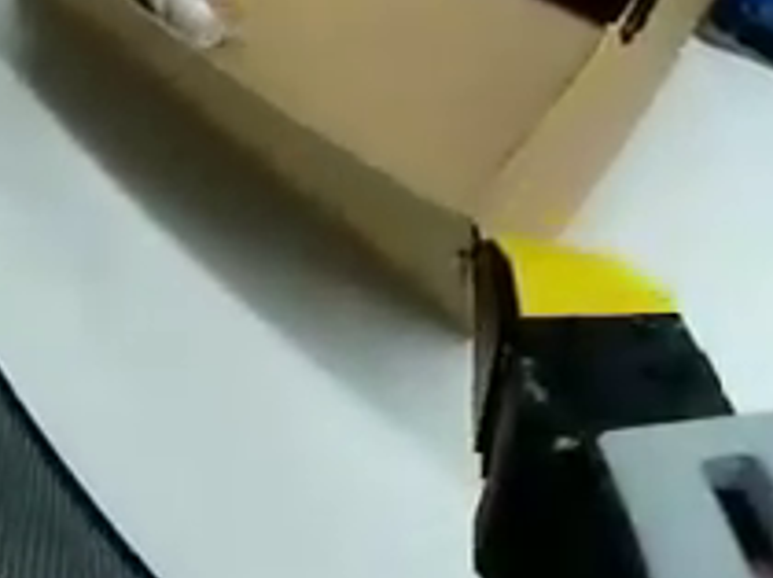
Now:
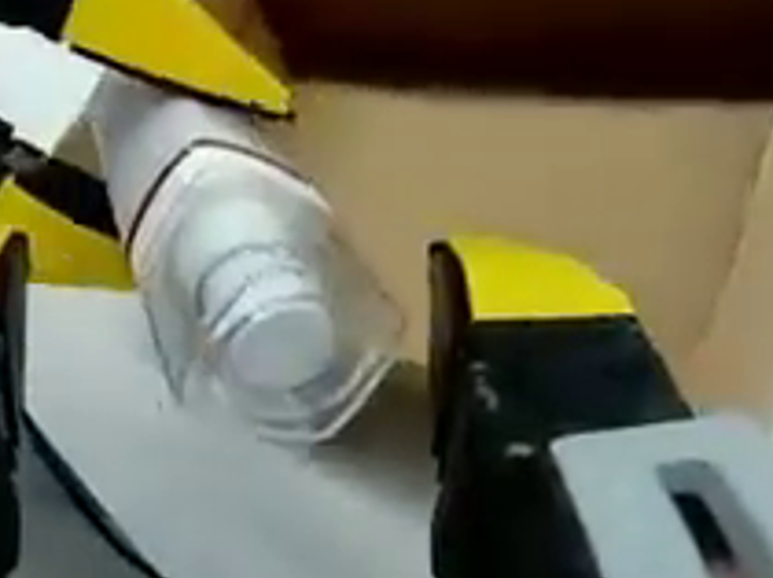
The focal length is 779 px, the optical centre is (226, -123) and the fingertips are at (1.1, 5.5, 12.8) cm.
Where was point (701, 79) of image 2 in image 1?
out of view
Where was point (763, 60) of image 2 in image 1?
out of view
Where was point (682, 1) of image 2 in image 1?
out of view
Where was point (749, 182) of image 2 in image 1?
[571, 77]
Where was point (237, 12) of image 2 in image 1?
out of view
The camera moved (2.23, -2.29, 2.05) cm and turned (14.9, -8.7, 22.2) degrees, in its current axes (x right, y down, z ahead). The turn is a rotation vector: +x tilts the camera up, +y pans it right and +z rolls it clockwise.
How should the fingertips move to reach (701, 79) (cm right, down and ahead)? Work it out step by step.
Same point in image 1: out of view, so can't triangulate
Estimated depth ≈ 23.2 cm
Right of the camera ≈ 16.8 cm
Down from the camera ≈ 7.1 cm
Offset = (right, down, depth) − fingertips = (16.8, 7.1, 23.2) − (1.1, 5.5, 12.8) = (15.7, 1.6, 10.4) cm
If I closed now, would that point be between the fingertips? no
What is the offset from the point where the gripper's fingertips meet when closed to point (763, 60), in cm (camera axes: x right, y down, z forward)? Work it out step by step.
Same point in image 1: out of view, so can't triangulate
Estimated depth ≈ 21.3 cm
Right of the camera ≈ 18.2 cm
Down from the camera ≈ 6.2 cm
Offset = (right, down, depth) − fingertips = (18.2, 6.2, 21.3) − (1.1, 5.5, 12.8) = (17.1, 0.7, 8.5) cm
If I closed now, would that point be between the fingertips? no
